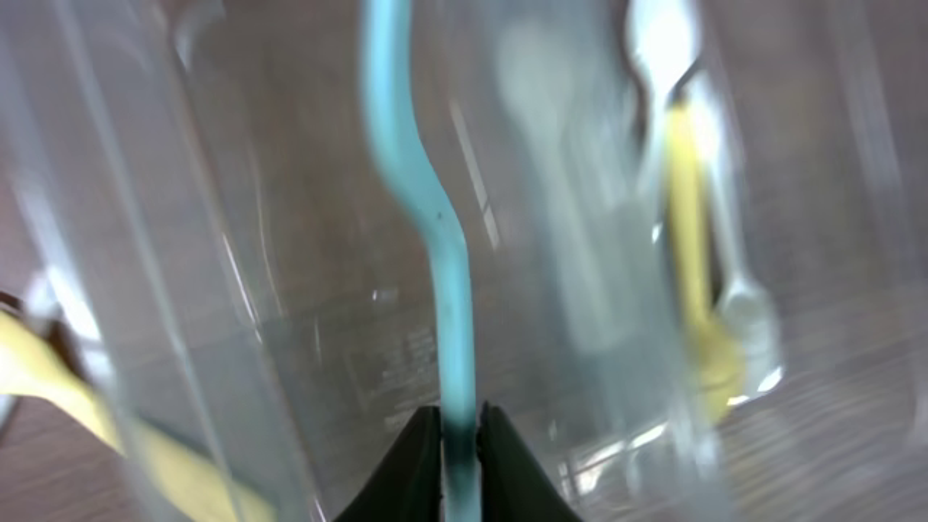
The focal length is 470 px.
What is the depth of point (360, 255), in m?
0.225
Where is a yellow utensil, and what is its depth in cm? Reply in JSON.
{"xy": [714, 350], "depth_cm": 24.4}
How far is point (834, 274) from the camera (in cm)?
28.1
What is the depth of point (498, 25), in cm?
24.2
